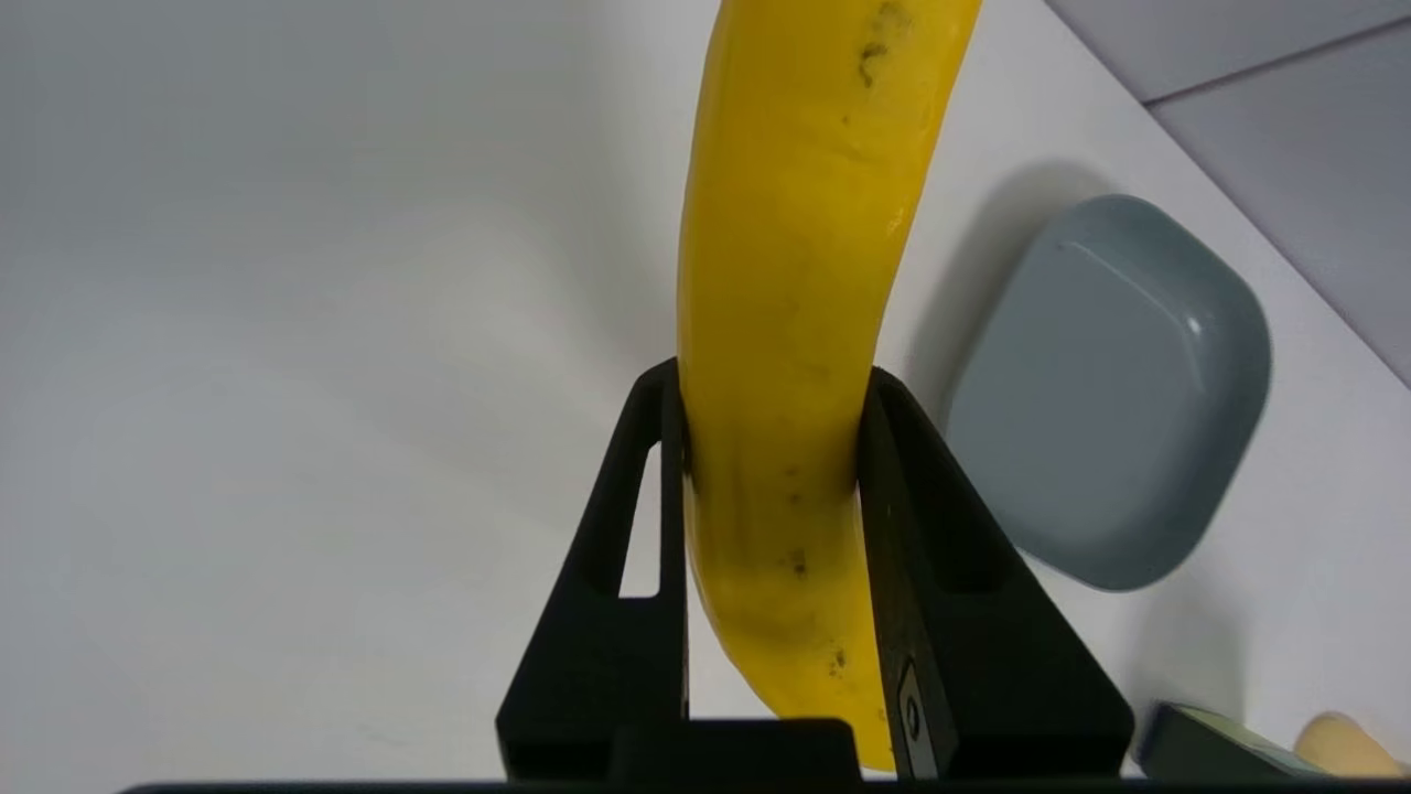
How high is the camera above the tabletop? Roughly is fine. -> 24 centimeters.
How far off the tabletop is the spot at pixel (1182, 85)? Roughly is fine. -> 2 centimeters.
